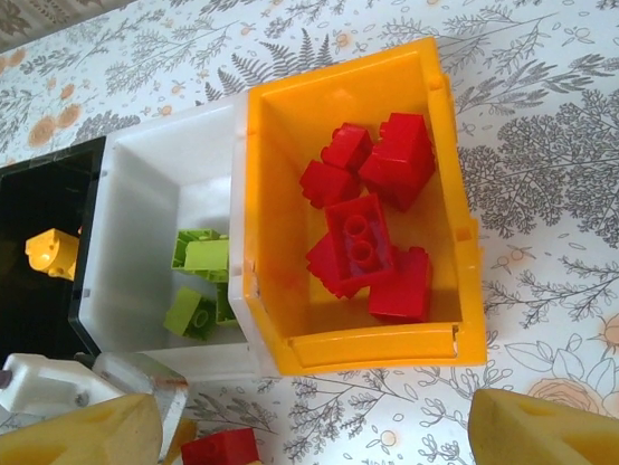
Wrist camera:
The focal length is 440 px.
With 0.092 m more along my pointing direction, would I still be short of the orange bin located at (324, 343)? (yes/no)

yes

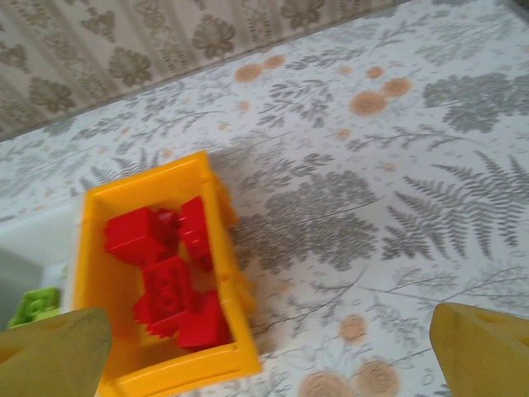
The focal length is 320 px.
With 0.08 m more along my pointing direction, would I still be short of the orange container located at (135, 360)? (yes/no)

yes

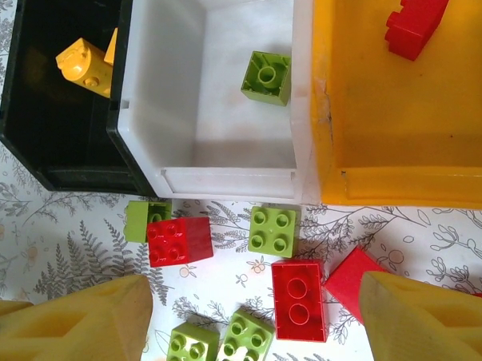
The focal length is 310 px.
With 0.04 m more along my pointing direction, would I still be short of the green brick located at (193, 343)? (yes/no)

yes

